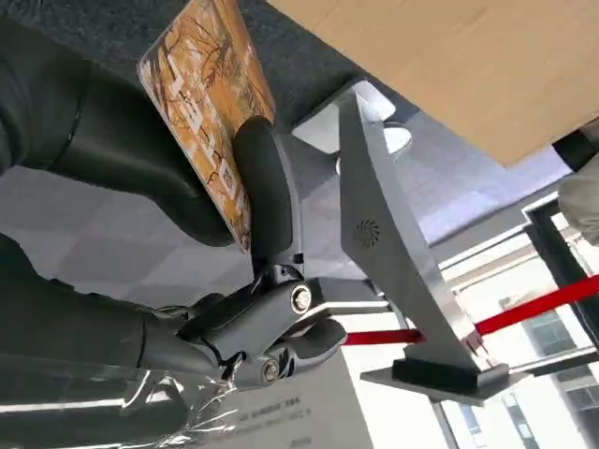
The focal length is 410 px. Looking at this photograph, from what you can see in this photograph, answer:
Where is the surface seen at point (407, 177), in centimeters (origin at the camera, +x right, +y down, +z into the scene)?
(59.7, -26.4, 230.3)

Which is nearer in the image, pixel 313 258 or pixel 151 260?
pixel 151 260

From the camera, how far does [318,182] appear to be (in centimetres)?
200.0

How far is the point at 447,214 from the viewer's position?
3.072 meters

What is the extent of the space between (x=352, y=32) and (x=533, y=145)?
1.205 ft

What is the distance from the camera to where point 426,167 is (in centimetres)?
227.9

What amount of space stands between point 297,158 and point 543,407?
291.8 centimetres

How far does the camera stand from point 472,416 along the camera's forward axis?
3.508 m

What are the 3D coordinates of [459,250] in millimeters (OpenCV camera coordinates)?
(1366, 222, 3583)

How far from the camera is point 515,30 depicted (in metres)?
0.321

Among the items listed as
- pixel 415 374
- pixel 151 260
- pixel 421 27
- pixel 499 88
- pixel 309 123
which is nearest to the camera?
pixel 421 27

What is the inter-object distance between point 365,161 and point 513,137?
0.888 meters

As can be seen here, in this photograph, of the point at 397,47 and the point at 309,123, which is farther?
the point at 309,123

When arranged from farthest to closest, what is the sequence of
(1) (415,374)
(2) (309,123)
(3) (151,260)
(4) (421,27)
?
(3) (151,260)
(2) (309,123)
(1) (415,374)
(4) (421,27)

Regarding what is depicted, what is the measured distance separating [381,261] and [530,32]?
3.228ft

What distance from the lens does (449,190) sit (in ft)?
8.704

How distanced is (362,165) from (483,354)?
2.213ft

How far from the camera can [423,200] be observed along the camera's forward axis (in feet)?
8.826

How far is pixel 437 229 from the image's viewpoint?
3.304 meters

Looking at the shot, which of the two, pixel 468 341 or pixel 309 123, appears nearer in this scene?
pixel 468 341

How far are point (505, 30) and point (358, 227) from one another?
40.84 inches

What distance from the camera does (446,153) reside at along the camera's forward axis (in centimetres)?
220.5

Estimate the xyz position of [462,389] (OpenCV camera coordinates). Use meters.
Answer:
(0.383, 0.390, 0.976)
